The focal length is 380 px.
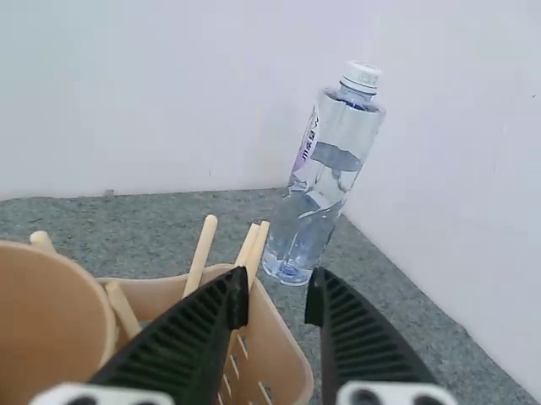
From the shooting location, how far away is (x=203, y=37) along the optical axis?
0.420 meters

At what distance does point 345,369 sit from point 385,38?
505 mm

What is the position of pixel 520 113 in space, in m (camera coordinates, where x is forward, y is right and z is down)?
(0.377, 0.238, -0.088)

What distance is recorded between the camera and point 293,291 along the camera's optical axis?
391 millimetres

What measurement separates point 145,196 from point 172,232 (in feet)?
0.219

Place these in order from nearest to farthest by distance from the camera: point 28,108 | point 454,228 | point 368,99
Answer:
point 368,99, point 28,108, point 454,228

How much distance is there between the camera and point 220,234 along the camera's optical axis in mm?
428

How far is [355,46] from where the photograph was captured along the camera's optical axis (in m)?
0.531

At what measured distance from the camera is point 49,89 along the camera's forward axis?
1.228ft

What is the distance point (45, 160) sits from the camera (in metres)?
0.412

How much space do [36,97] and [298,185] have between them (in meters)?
0.270

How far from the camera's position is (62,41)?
35.6cm

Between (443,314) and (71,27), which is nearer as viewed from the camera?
(71,27)

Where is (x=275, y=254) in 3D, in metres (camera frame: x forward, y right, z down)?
(0.421, -0.003, 0.057)

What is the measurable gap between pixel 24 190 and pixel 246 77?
11.06 inches

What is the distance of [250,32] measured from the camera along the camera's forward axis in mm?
443

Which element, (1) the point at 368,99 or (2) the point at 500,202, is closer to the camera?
(1) the point at 368,99

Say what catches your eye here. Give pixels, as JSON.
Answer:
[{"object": "clear water bottle", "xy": [325, 177]}, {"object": "basket", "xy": [272, 355]}]
